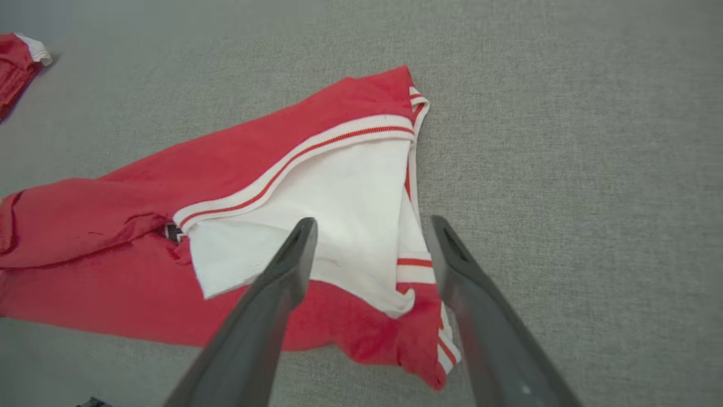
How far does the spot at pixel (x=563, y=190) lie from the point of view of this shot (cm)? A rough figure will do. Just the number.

15

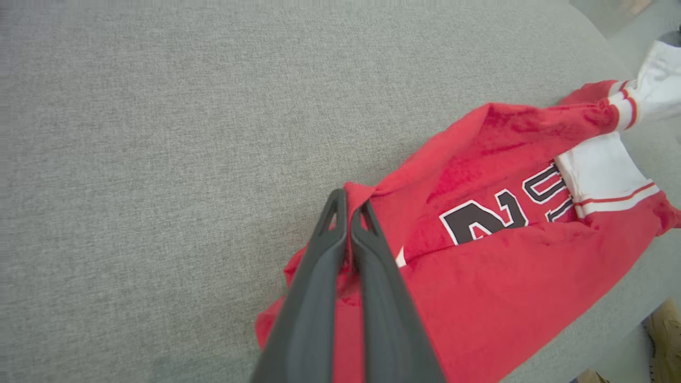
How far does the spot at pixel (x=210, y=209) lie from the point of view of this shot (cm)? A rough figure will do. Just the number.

16

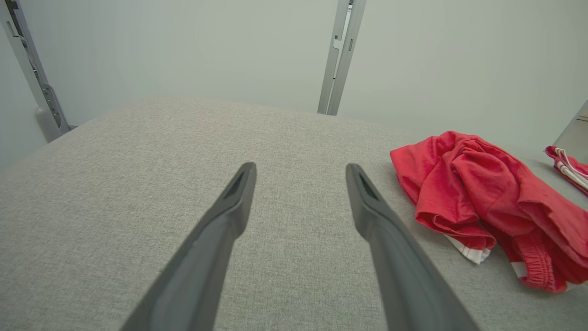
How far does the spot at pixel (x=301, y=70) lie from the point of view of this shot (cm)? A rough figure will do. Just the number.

75

